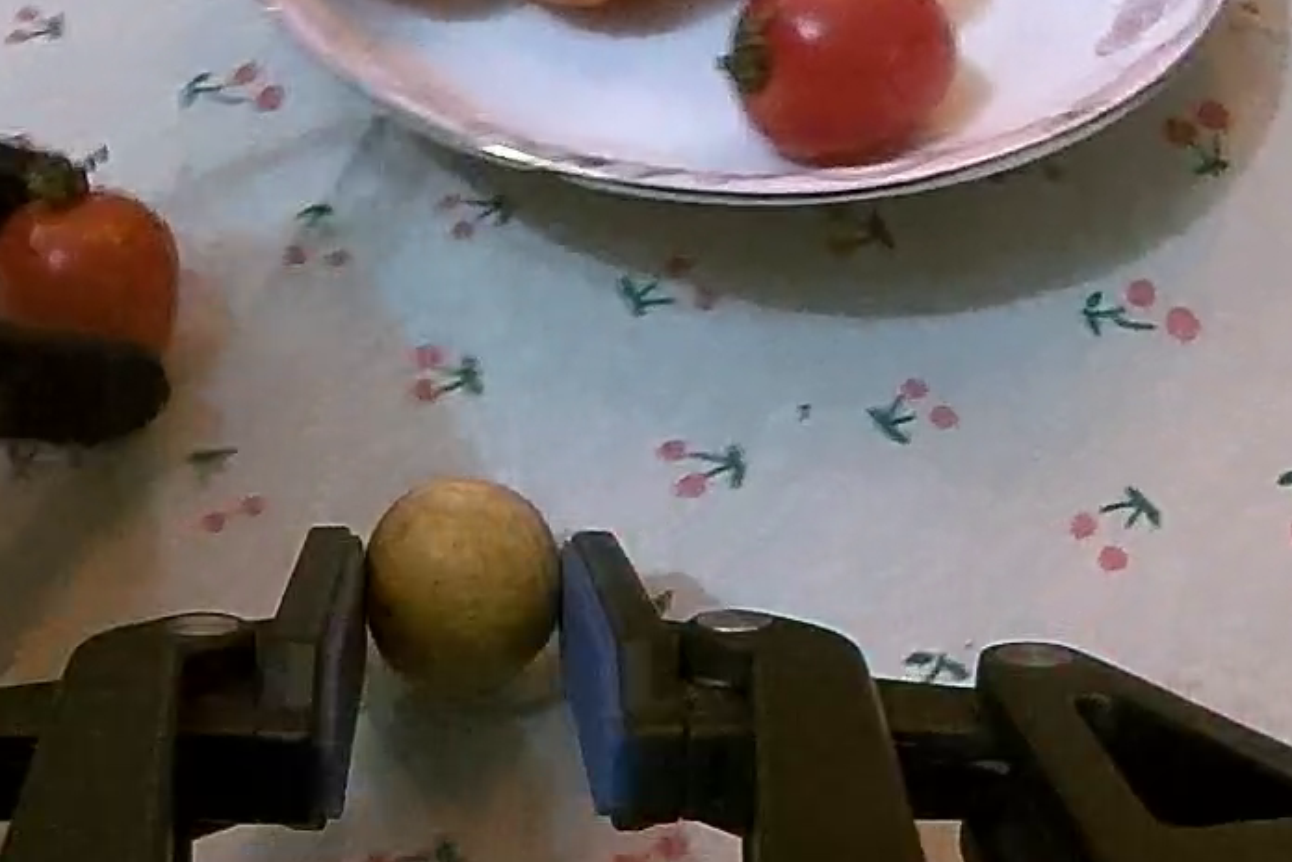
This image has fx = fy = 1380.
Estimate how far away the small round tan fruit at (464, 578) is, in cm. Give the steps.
True size ~ 2.4 cm
Edge pixels: (464, 478), (464, 705)
Size in pixels = 705 - 478 = 227 px
Distance from the camera = focal length * true size / size in pixels = 1380 * 2.4 / 227 = 14.6 cm
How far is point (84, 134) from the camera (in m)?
0.23
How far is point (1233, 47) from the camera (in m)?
0.22
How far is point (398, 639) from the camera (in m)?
0.14
